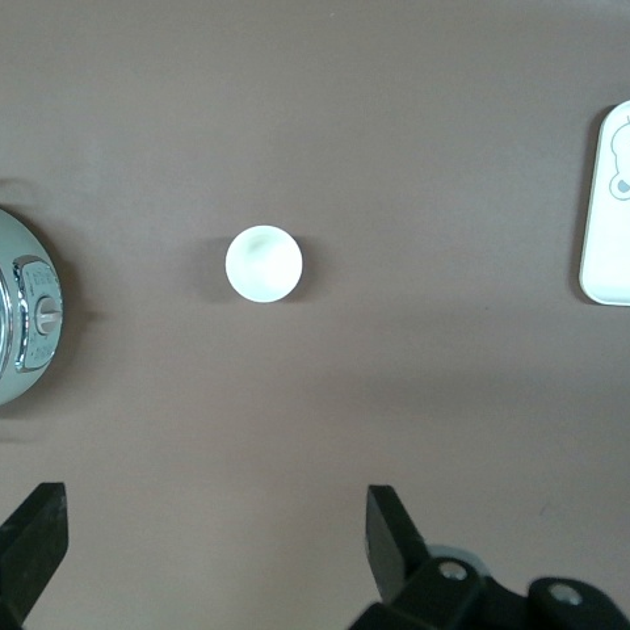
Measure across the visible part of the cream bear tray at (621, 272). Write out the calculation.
Physical span ≈ 21.9 cm
Edges: (622, 104), (622, 305)
Span in the image = 305 - 104 = 201 px
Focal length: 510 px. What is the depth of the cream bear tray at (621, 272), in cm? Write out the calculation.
Distance from the camera = focal length * physical span / span in the image = 510 * 21.9 / 201 = 55.6 cm
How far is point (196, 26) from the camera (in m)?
0.568
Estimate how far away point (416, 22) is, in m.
0.554
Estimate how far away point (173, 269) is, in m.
0.604
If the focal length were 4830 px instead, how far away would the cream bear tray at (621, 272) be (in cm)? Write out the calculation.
Distance from the camera = focal length * physical span / span in the image = 4830 * 21.9 / 201 = 526.3 cm
